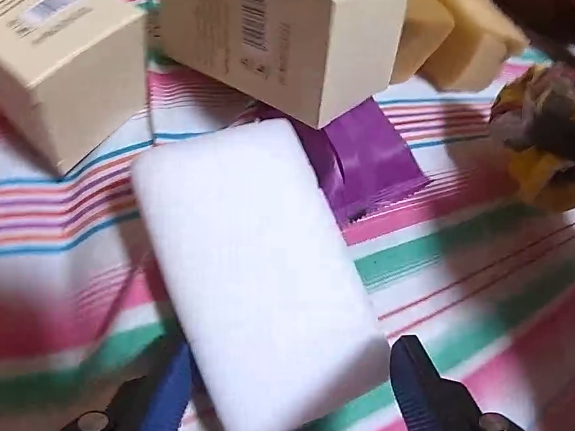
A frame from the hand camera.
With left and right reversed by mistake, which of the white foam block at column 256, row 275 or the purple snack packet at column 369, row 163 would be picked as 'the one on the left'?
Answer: the purple snack packet
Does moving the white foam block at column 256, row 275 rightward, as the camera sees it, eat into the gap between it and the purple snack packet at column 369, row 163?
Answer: yes
